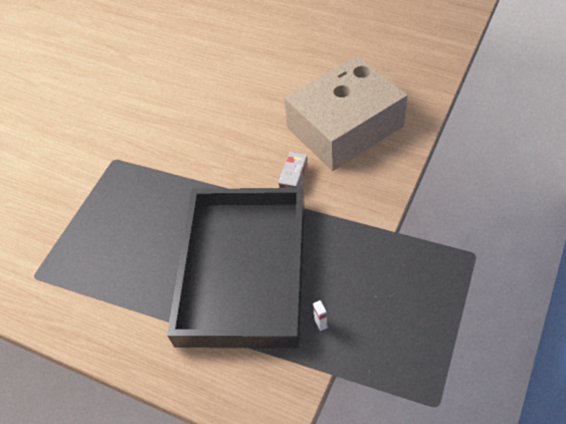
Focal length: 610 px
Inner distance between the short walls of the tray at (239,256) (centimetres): 21.9
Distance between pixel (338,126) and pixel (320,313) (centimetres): 30.6
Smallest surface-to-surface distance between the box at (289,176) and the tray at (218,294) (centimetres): 1.2
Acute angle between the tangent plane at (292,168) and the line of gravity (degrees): 90
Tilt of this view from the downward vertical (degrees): 36
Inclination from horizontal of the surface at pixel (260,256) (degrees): 0
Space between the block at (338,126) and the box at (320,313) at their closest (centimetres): 25.5
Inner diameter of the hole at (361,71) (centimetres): 2.9
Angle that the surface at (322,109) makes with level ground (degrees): 0
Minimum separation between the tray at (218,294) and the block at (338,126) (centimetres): 7.5
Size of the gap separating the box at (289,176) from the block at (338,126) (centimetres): 2.3
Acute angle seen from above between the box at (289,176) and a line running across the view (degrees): 74
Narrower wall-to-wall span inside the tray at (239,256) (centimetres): 14.9
